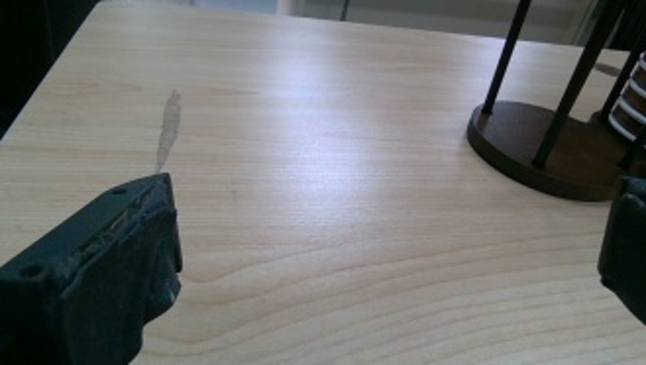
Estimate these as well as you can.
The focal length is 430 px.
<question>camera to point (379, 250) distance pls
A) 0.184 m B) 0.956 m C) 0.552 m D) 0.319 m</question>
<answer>A</answer>
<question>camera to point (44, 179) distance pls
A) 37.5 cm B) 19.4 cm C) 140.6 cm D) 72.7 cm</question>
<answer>B</answer>
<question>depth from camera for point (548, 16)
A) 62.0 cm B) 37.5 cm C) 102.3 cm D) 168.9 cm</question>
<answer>D</answer>
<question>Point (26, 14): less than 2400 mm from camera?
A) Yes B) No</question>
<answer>A</answer>
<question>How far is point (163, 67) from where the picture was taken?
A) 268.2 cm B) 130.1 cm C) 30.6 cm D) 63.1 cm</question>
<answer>C</answer>
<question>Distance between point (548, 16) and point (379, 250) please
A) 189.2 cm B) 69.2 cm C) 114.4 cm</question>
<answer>A</answer>
